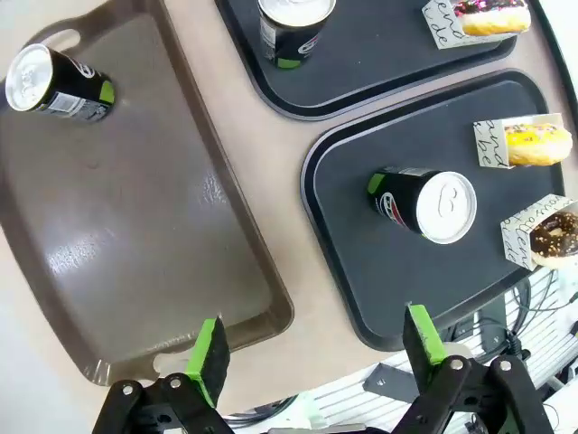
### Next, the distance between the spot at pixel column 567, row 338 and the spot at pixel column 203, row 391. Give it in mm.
approximately 953 millimeters

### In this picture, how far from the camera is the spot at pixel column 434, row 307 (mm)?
approximately 371 millimeters

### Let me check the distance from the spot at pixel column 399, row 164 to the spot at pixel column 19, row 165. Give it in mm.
approximately 436 millimeters

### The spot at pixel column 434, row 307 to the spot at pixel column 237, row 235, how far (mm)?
approximately 251 millimeters

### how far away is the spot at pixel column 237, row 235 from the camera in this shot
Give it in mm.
approximately 325 millimeters

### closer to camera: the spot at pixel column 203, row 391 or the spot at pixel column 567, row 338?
the spot at pixel column 203, row 391

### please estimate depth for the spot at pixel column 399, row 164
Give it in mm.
approximately 324 millimeters

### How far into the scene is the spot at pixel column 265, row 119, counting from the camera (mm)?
approximately 303 millimeters

